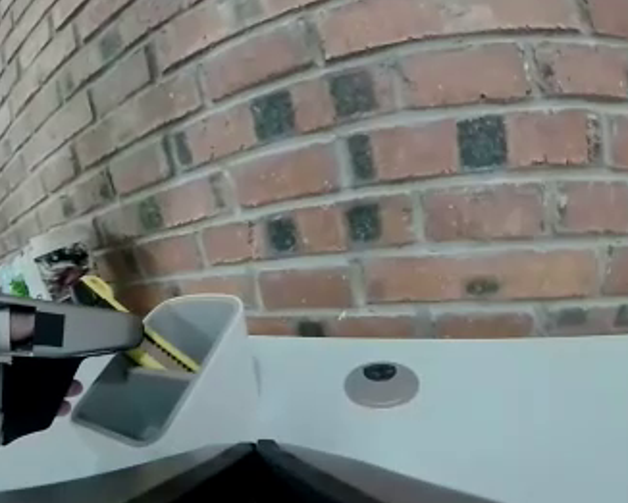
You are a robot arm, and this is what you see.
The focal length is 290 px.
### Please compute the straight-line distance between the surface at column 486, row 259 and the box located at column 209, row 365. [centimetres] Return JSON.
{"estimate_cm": 25.0}

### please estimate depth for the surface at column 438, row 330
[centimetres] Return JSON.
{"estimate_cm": 28.6}

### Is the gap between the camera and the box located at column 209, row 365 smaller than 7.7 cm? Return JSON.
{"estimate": false}

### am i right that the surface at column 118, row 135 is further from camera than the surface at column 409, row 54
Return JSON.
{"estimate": true}

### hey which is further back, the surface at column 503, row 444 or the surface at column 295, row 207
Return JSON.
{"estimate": "surface at column 295, row 207"}

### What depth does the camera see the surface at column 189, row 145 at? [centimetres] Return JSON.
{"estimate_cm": 30.0}

